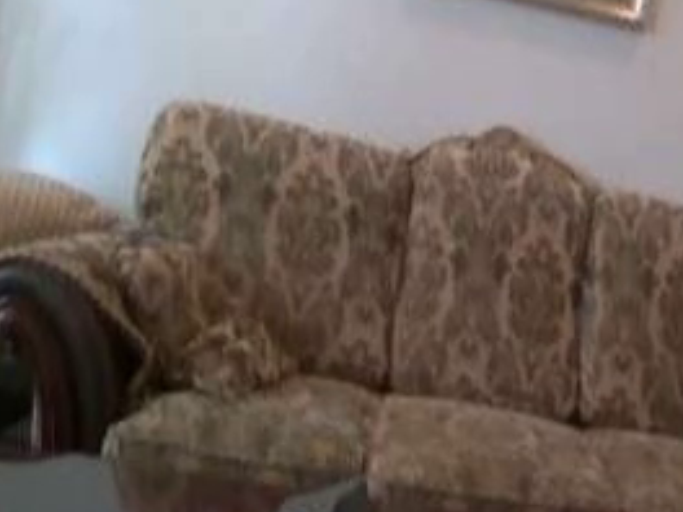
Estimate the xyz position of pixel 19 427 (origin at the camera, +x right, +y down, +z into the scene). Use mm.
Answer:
(-652, 268, 1952)

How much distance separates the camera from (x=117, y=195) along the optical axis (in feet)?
9.174

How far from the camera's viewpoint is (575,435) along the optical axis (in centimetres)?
212.3

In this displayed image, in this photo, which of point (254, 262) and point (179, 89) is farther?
point (179, 89)

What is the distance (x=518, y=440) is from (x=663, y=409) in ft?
1.829

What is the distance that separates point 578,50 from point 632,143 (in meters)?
0.286

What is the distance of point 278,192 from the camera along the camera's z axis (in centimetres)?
242.2

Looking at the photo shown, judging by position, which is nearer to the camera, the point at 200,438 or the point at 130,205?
the point at 200,438

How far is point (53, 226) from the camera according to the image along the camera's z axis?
2.394 meters

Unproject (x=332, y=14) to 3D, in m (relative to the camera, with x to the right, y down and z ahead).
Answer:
(-0.013, -0.570, 2.685)

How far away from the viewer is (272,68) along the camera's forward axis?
2718 millimetres

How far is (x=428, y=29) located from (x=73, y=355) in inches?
51.55

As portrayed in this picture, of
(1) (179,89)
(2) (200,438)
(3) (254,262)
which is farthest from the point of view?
(1) (179,89)

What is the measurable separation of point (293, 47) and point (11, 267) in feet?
3.564

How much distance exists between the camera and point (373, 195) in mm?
2416

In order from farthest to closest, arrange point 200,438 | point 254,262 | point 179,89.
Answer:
1. point 179,89
2. point 254,262
3. point 200,438

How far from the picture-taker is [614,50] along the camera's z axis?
2580 millimetres

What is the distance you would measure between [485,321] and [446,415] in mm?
284

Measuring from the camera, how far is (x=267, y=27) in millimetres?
2712

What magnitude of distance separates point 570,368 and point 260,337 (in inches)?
33.57

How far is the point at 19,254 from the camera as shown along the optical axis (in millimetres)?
1911

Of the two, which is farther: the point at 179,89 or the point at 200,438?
the point at 179,89

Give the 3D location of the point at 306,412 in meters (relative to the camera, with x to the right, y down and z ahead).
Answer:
(-0.065, 0.261, 1.955)
